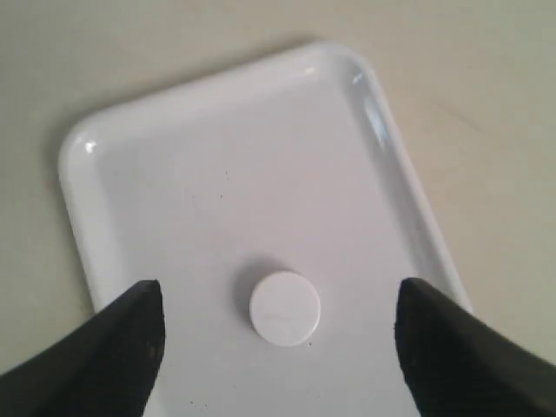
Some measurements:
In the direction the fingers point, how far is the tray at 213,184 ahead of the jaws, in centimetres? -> approx. 14.6 centimetres
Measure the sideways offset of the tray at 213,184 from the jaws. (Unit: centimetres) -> left by 3.9 centimetres
